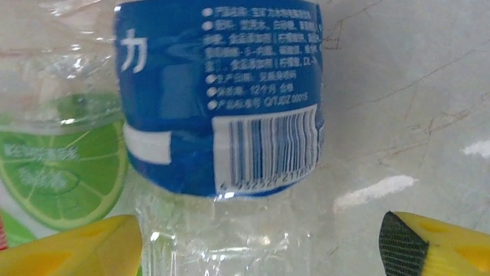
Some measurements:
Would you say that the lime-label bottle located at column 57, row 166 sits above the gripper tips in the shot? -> Yes.
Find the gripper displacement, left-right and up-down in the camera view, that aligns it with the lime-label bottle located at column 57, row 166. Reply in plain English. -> Adjust 0.066 meters left and 0.011 meters up.
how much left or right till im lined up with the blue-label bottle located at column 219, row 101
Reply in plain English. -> Around 0.010 meters left.
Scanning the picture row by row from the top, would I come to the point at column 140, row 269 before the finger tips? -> No.
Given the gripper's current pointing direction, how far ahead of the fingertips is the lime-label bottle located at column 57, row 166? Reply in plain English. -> About 0.016 meters, forward only.
